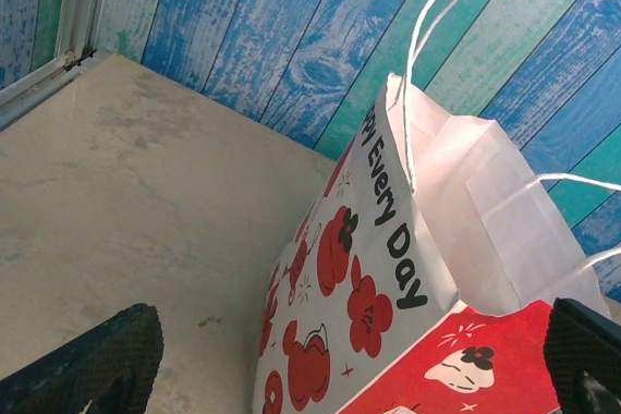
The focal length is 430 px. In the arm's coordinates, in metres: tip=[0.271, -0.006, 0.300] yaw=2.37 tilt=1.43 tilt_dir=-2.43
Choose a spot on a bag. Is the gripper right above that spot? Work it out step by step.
Bag: at (414, 275)
Where the gripper would land: below the picture
Error right in the picture: about 0.057 m
Error up in the picture: about 0.072 m
Picture right, in the arm's axes = (cos(yaw), sin(yaw)) = (cos(2.37), sin(2.37)) = (-0.717, 0.697)
Picture up, in the arm's axes = (-sin(yaw), cos(yaw)) = (-0.697, -0.717)
Move = error right * picture right + error up * picture up = 0.057 * (-0.717, 0.697) + 0.072 * (-0.697, -0.717) = (-0.091, -0.012) m
Goal = tip + move = (0.271, -0.006) + (-0.091, -0.012) = (0.180, -0.018) m
Distance to move = sqrt((-0.091)^2 + (-0.012)^2) = 0.092 m
Lined up (within 0.02 m)? 0.092 >= 0.02, so no
